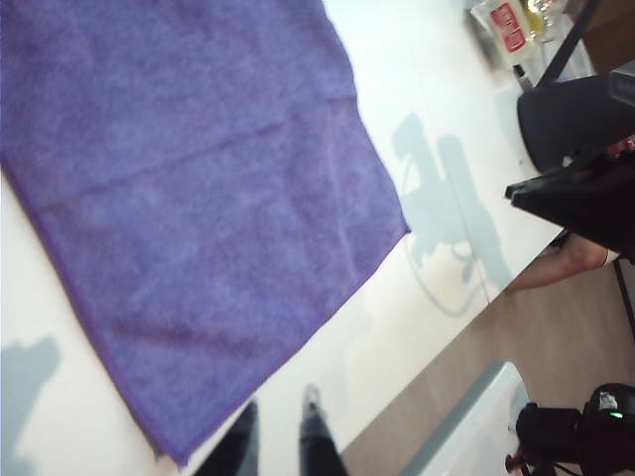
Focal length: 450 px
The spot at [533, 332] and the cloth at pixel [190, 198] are 259.4 cm apart.
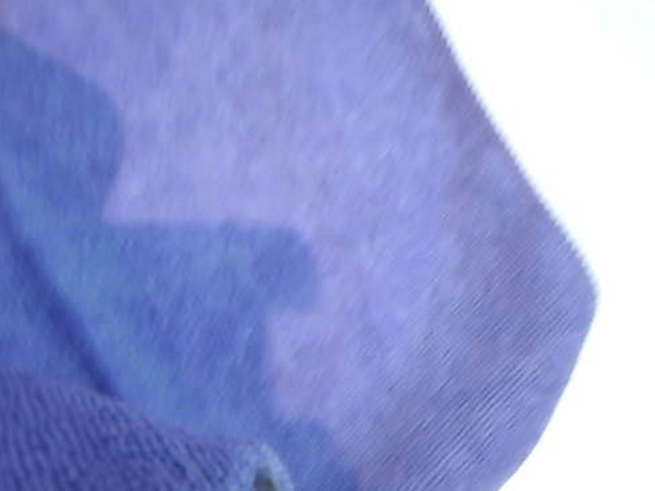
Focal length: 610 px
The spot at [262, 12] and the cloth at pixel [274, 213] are 6.6 cm apart.
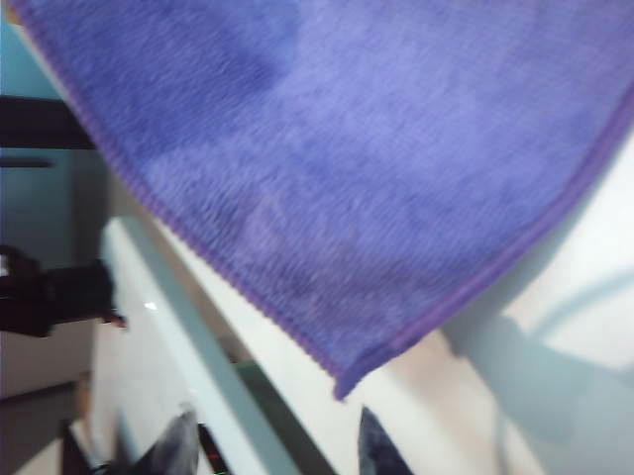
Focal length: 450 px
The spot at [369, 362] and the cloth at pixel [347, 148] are 6.6 cm apart.
